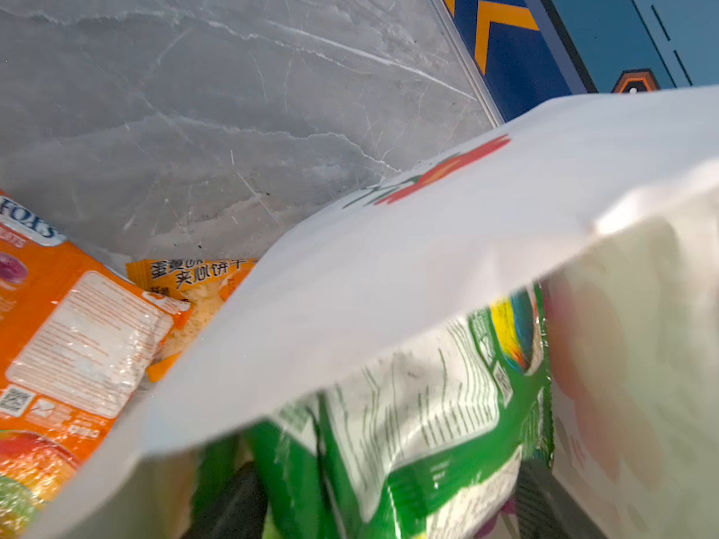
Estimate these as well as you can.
How far is it from the fingertips to the orange packet @ [0, 352], in inches? Format: JSON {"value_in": 8.8}
How far is it from the fingertips to the green packet @ [390, 459], in inches? Format: JSON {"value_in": 0.4}
